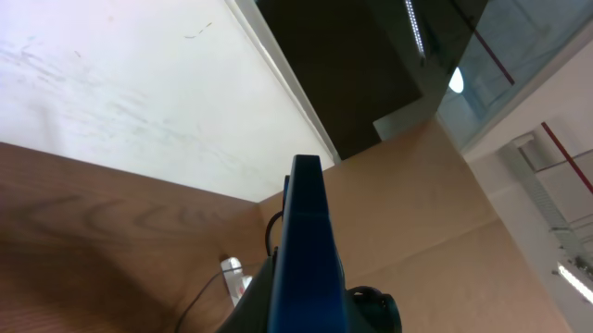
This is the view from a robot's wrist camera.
How much distance separates the camera from the phone at pixel <310, 259>? Answer in a sentence.
The depth of the phone at pixel <310, 259> is 6.8 cm.

What's the depth of the spot at <413, 182> in this frame? Answer in a sentence.
From the viewpoint of this photo, the spot at <413, 182> is 106.0 cm away.

Verify: the white connector at pixel <232, 276> has smaller depth from the camera than the spot at <451, 111>. Reply YES or NO.
YES

What is the distance between the camera and the spot at <167, 113>? Answer in a sentence.
The photo places the spot at <167, 113> at a depth of 47.9 cm.

Quick check: how far is the phone at pixel <310, 259> from the white connector at pixel <232, 276>? Answer in a sentence.
The distance from the phone at pixel <310, 259> to the white connector at pixel <232, 276> is 74.9 cm.

